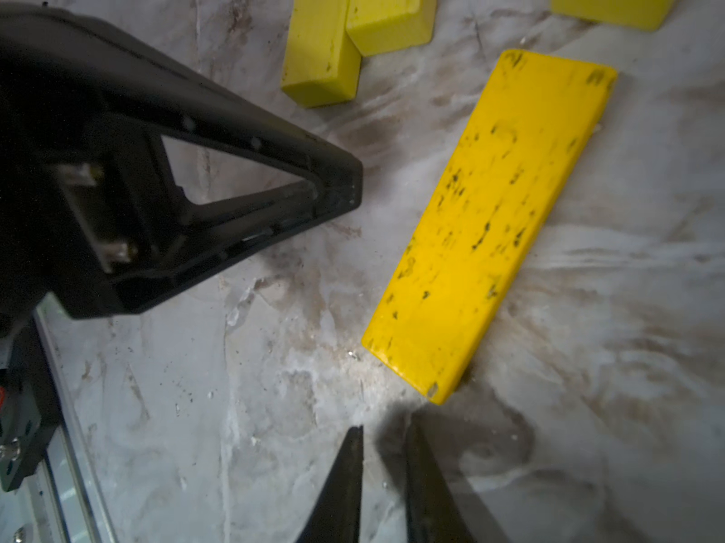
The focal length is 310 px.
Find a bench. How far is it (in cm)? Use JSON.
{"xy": [661, 330], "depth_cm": 7.4}
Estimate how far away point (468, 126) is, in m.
0.086
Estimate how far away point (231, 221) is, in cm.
9.8
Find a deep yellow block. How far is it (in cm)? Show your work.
Pixel: (488, 226)
Edge pixels: (434, 191), (534, 241)
Size in pixels = √((534 − 434)² + (241 − 191)²) = 112 px
Physical size ≈ 3.0 cm
Depth = focal length × physical size / size in pixels = 310 × 3.0 / 112 = 8.3 cm
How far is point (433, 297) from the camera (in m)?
0.085
